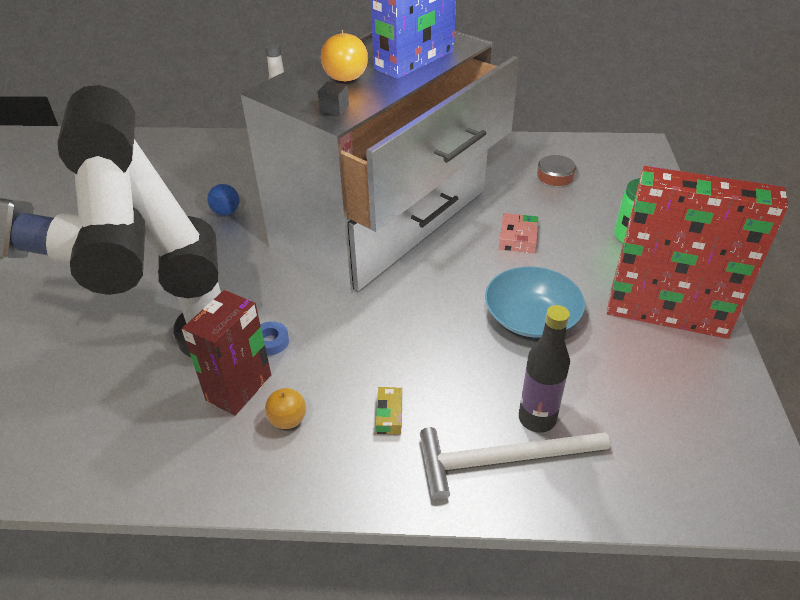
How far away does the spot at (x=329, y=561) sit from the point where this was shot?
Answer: 1.85 m
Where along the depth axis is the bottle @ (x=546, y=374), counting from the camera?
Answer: 0.98 m
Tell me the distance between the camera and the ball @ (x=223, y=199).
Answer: 1.45 m
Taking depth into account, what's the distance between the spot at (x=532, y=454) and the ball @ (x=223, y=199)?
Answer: 0.83 m
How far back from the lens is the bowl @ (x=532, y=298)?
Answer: 1.28 m
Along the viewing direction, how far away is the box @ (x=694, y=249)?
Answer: 1.11 m
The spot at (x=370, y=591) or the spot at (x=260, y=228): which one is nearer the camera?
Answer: the spot at (x=260, y=228)
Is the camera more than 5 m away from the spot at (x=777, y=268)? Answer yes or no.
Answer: no
